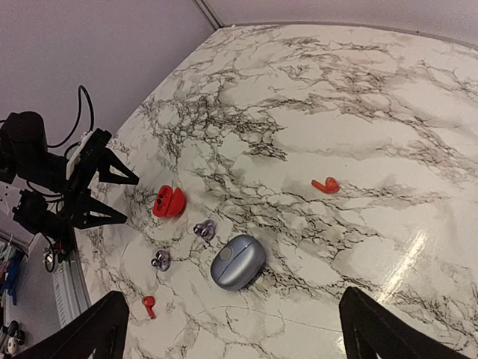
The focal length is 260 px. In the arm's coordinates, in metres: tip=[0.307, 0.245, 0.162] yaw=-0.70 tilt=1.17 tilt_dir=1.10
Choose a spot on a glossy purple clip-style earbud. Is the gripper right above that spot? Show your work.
Glossy purple clip-style earbud: pixel (205, 229)
Spot straight below the gripper: (315, 325)
Offset right in the image ≈ -0.123 m
Offset up in the image ≈ 0.130 m
Image right, in the arm's axes = (cos(yaw), sin(yaw)) = (cos(-0.70), sin(-0.70)) = (0.765, -0.644)
Image up, in the arm's axes = (-sin(yaw), cos(yaw)) = (0.644, 0.765)
Move = offset right × image right + offset up × image up = -0.123 × (0.765, -0.644) + 0.130 × (0.644, 0.765) = (-0.010, 0.179) m
Goal = tip + move = (0.307, 0.245) + (-0.010, 0.179) = (0.297, 0.424) m
Distance to move = √((-0.010)² + 0.179²) = 0.179 m
Lined up (within 0.02 m)? 0.179 ≥ 0.02, so no
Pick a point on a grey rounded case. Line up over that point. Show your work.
Grey rounded case: pixel (236, 265)
Spot straight below the gripper: (315, 325)
Offset right in the image ≈ -0.067 m
Offset up in the image ≈ 0.067 m
Image right, in the arm's axes = (cos(yaw), sin(yaw)) = (cos(-0.70), sin(-0.70)) = (0.765, -0.644)
Image up, in the arm's axes = (-sin(yaw), cos(yaw)) = (0.644, 0.765)
Move = offset right × image right + offset up × image up = -0.067 × (0.765, -0.644) + 0.067 × (0.644, 0.765) = (-0.008, 0.094) m
Goal = tip + move = (0.307, 0.245) + (-0.008, 0.094) = (0.299, 0.339) m
Distance to move = √((-0.008)² + 0.094²) = 0.094 m
Lined up to begin with (within 0.02 m)? 0.094 ≥ 0.02, so no
